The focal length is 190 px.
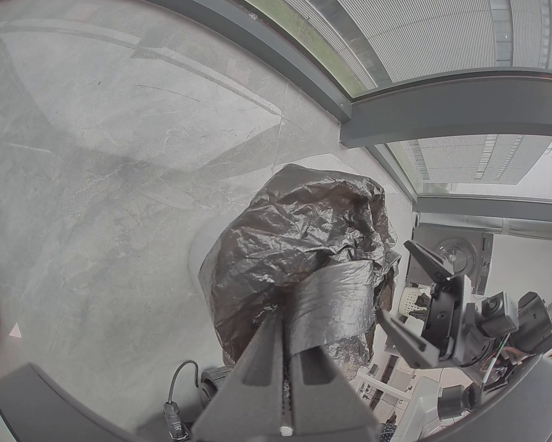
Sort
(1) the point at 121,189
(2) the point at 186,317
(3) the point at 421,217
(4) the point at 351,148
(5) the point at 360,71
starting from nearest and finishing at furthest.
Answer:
(1) the point at 121,189
(2) the point at 186,317
(5) the point at 360,71
(4) the point at 351,148
(3) the point at 421,217

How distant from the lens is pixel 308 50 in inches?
14.75

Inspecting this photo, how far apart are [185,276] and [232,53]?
0.454m

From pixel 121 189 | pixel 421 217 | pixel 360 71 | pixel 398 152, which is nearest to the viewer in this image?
pixel 121 189

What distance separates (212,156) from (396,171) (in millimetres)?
939

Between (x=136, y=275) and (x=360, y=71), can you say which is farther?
(x=360, y=71)

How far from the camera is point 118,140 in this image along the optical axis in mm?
213

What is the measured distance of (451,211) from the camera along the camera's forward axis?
3.914ft

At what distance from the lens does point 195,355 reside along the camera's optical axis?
32.2cm

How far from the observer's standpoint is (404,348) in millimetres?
110

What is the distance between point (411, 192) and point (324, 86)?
45.76 inches

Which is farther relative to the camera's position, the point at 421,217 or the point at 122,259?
the point at 421,217

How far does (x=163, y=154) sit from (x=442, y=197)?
188.7 centimetres

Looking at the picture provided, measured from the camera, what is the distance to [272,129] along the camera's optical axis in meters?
0.380

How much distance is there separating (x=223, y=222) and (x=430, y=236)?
1.914m

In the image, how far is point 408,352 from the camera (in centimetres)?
10.7

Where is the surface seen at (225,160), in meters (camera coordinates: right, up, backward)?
(-0.094, 0.111, -0.327)

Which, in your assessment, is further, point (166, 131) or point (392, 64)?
point (392, 64)

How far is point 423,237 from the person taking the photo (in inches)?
58.37

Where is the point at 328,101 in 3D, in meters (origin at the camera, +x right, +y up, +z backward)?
(0.147, 0.339, -0.453)

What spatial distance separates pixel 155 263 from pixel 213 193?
15.7 centimetres

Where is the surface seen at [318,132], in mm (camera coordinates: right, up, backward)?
(118, 247, -474)

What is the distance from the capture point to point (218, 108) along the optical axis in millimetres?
301
